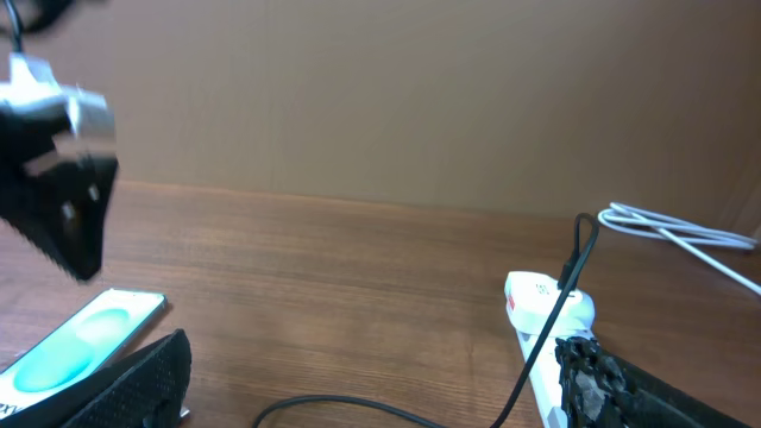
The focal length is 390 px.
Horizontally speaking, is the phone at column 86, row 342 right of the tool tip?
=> No.
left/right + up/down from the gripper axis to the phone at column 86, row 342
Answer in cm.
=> Move the gripper 24.9 centimeters to the left and 16.5 centimeters down.
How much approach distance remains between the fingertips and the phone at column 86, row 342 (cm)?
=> I'd say 17.6 centimeters.
